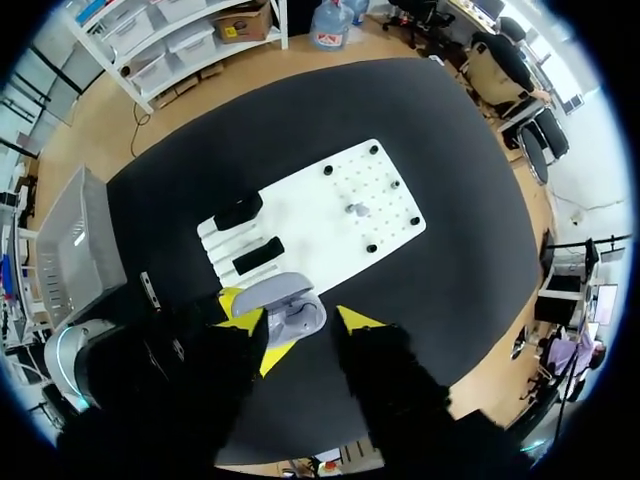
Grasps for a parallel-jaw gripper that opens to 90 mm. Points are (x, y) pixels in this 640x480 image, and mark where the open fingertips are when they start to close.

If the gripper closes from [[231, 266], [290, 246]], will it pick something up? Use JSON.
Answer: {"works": true}

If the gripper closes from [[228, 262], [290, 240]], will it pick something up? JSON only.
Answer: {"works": true}

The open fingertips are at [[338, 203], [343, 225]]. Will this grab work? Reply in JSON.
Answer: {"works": false, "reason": "misses"}

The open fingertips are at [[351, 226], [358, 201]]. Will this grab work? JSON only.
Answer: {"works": true}

